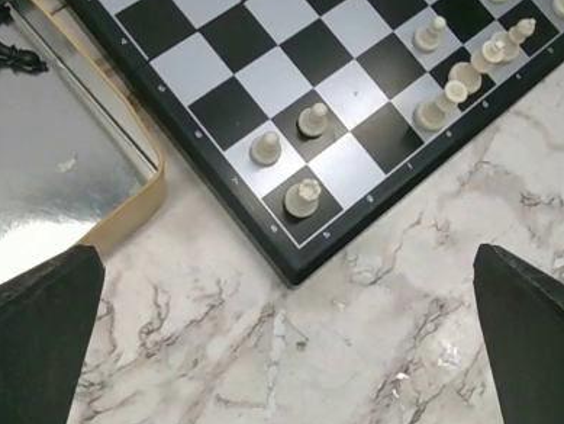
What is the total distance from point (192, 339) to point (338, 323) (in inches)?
3.04

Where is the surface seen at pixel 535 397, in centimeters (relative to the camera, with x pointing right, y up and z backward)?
(4.4, -3.2, -10.9)

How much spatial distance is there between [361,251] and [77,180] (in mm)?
156

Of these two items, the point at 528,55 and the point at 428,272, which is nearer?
the point at 428,272

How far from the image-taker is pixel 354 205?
0.337 metres

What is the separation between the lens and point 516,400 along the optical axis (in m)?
0.119

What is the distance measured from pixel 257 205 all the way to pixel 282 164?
0.086 ft

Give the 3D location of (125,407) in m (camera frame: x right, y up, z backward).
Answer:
(-0.075, -0.094, -0.314)

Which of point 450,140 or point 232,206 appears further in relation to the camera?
point 450,140

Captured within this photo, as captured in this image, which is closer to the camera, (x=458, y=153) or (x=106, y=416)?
(x=106, y=416)

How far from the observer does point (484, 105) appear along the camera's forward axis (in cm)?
36.4

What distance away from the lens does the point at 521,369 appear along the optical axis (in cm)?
11.6

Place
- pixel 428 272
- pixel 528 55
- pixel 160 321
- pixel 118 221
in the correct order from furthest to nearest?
pixel 528 55 → pixel 428 272 → pixel 160 321 → pixel 118 221

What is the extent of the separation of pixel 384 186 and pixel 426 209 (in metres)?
0.036

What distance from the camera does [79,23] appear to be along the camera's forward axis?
35.0 cm

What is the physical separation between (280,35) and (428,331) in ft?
0.606

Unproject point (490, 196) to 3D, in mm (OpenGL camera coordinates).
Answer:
(125, 9, -370)

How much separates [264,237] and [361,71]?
0.112m

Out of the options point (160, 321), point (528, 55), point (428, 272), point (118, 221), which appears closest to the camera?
point (118, 221)

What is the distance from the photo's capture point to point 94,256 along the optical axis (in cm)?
14.8

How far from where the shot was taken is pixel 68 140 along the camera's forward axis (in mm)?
334

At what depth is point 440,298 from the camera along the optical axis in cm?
35.2

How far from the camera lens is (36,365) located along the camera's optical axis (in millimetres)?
117
